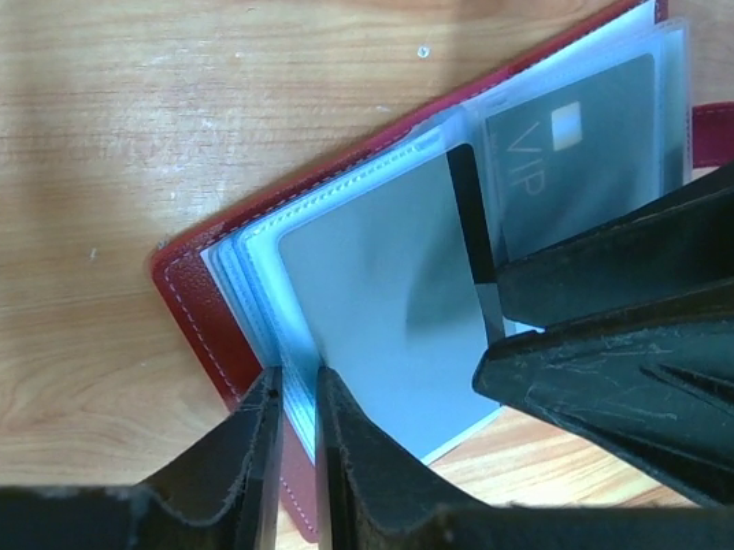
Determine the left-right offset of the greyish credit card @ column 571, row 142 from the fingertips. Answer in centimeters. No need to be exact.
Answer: 7cm to the right
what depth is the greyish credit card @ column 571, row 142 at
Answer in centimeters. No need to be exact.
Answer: 16cm
